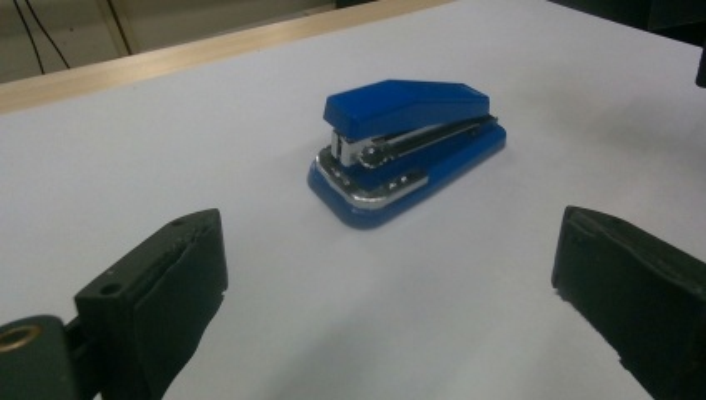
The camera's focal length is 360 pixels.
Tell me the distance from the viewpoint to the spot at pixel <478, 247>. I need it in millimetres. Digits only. 186
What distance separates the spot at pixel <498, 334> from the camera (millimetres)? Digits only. 154
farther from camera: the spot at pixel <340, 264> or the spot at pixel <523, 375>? spot at pixel <340, 264>
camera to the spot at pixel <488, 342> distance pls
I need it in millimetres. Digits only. 152
